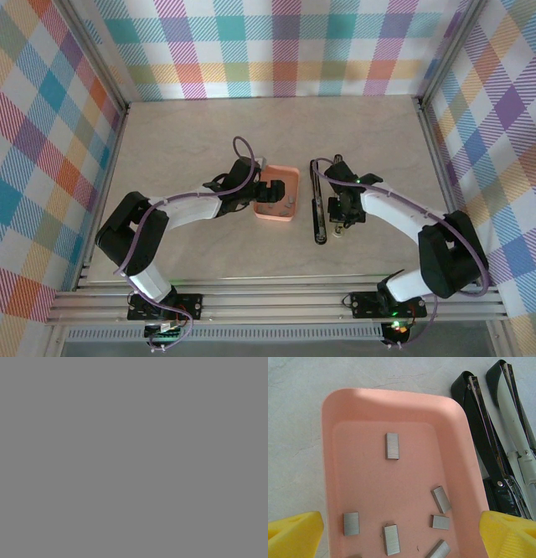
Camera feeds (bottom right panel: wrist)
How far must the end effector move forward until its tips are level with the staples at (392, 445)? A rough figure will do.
Still 9 cm.

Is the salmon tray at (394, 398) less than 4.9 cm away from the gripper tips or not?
No.

